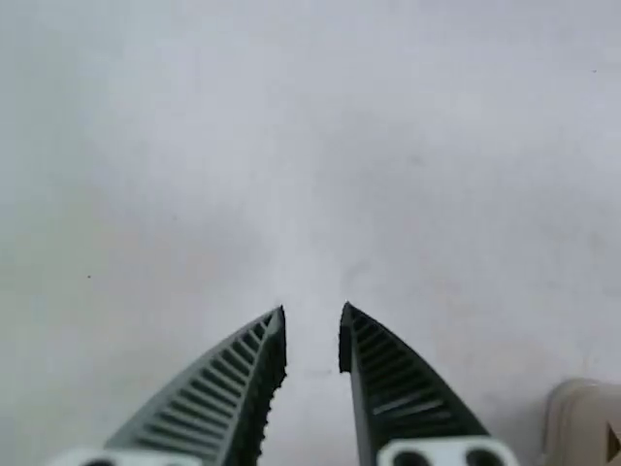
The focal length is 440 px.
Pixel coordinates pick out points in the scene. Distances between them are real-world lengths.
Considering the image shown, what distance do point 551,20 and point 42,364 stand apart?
0.273 meters

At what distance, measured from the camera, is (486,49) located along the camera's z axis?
20.9 centimetres

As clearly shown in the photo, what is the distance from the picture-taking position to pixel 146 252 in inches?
6.97

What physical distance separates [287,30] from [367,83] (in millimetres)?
42

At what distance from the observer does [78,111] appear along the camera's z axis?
18.0 centimetres

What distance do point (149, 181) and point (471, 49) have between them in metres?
0.158

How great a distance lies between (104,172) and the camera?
0.179m

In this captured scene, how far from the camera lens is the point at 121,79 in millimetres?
184

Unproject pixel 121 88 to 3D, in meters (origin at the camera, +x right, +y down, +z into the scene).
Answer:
(-0.074, -0.057, 0.184)

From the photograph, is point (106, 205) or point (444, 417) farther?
point (106, 205)

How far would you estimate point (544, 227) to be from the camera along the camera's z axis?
7.97 inches

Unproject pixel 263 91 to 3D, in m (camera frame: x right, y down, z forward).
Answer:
(-0.016, -0.059, 0.192)

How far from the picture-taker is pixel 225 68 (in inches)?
7.51

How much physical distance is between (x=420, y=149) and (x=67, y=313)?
0.530 ft

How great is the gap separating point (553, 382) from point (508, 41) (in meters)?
0.159

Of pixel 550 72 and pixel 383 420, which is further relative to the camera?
pixel 550 72

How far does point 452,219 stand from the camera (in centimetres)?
19.7

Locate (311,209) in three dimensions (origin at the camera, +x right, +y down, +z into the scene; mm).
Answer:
(5, -8, 189)

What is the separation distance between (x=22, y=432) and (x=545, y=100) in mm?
263

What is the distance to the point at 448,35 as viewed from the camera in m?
0.207

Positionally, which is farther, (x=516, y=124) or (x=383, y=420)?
(x=516, y=124)
